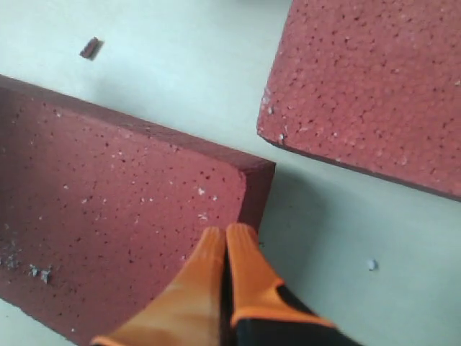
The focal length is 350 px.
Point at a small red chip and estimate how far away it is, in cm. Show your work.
Position in the image: (89, 47)
Edges: (85, 57), (98, 39)
Span in pixels = √((98 - 85)² + (57 - 39)²) = 22 px
True span ≈ 1.6 cm
Depth = focal length · true span / span in pixels = 350 · 1.6 / 22 = 25.5 cm
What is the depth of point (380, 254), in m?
0.195
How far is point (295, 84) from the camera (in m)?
0.165
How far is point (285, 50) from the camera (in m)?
0.167
